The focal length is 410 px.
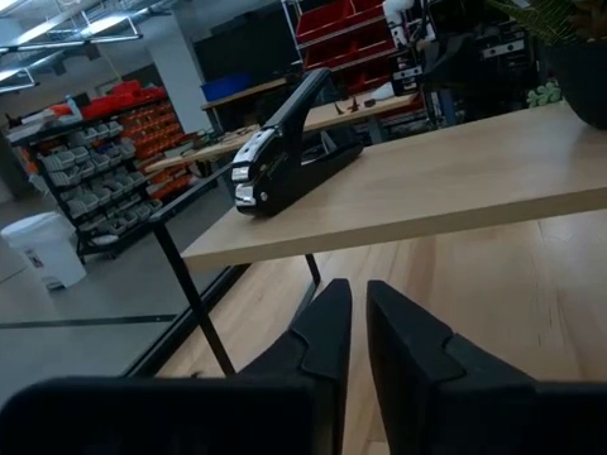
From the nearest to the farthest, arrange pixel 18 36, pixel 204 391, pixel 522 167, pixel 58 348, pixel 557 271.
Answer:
pixel 204 391, pixel 522 167, pixel 557 271, pixel 58 348, pixel 18 36

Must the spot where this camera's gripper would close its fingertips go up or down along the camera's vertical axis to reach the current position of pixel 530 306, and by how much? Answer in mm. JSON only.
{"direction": "down", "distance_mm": 47}

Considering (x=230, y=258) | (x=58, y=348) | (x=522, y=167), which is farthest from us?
(x=58, y=348)

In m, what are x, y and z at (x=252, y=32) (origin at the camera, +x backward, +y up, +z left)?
(-5.058, 2.388, 0.617)

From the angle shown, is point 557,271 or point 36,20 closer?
point 557,271

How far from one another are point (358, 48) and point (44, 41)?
347.8 cm

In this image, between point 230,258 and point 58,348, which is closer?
point 230,258

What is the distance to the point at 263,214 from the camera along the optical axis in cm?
30.2

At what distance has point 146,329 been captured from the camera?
249.2 cm

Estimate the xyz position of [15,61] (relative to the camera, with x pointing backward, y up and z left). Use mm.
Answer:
(-4666, 1823, 3146)

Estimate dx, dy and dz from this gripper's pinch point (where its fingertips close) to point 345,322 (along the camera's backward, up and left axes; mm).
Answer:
(30, 2, 9)

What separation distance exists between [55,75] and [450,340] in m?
5.901

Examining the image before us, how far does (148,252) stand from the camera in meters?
3.838

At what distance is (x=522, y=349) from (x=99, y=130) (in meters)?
4.560

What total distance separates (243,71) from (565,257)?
533.3 centimetres

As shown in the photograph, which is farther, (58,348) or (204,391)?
(58,348)

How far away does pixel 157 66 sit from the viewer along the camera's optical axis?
5040mm

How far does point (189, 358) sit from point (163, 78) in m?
5.254

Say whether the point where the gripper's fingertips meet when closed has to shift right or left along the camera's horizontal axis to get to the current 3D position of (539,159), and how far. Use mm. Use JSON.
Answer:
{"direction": "right", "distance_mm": 127}

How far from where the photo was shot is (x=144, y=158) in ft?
15.474

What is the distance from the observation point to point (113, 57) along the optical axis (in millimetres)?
4964

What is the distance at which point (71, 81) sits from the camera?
4947 mm

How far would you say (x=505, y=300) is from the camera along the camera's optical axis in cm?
35.3

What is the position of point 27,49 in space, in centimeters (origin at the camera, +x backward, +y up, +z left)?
(-456.1, 190.7, 295.7)

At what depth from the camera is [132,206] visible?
4441 millimetres

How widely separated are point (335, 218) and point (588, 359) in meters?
0.202

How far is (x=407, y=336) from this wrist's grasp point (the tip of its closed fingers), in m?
0.036
